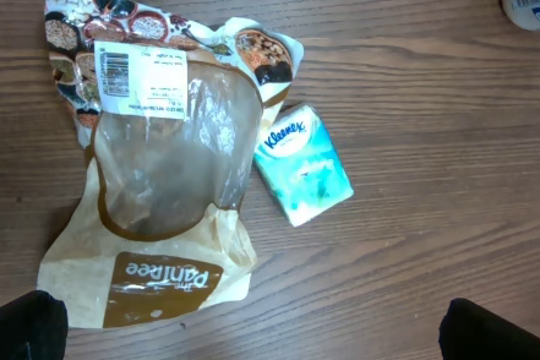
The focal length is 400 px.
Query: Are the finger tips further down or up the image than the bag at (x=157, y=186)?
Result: down
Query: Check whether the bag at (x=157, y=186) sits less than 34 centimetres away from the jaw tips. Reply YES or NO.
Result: YES
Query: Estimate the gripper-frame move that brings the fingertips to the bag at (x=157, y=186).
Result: left by 5.8 centimetres, then down by 4.3 centimetres, then forward by 14.8 centimetres
